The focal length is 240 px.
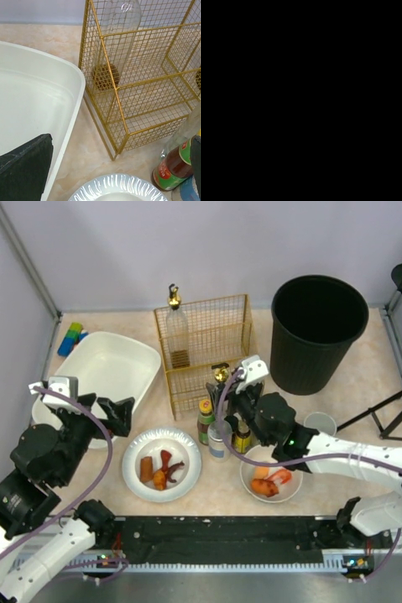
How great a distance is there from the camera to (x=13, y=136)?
19.03 inches

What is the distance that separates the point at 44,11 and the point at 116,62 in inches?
13.48

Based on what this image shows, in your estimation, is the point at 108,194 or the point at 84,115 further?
the point at 84,115

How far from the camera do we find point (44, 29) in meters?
0.693

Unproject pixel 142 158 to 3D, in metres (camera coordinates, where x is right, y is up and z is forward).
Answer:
(0.090, -0.123, 0.497)

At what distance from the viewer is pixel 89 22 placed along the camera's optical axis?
45.2 centimetres

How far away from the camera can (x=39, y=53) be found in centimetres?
52.3

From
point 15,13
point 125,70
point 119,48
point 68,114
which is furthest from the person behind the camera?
point 15,13

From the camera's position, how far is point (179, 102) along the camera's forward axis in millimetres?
602

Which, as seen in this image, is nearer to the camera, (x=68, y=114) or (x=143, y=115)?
(x=68, y=114)

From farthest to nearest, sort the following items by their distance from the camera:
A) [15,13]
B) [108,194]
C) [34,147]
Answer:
1. [15,13]
2. [108,194]
3. [34,147]

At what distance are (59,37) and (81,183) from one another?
41.0 cm

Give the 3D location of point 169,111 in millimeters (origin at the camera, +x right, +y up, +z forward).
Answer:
(172, -28, 583)

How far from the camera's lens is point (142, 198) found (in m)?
0.415

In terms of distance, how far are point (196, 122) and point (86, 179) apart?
22.9 centimetres

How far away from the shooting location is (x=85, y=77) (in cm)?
53.9

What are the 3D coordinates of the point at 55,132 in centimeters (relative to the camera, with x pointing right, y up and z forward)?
(-9.2, -6.7, 49.9)

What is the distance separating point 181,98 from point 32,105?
0.369 metres

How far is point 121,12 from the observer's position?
40.2 centimetres

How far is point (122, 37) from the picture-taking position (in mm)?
431

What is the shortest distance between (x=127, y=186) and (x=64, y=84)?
26.0cm

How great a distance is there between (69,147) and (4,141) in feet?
0.411

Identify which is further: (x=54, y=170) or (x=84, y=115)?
(x=84, y=115)
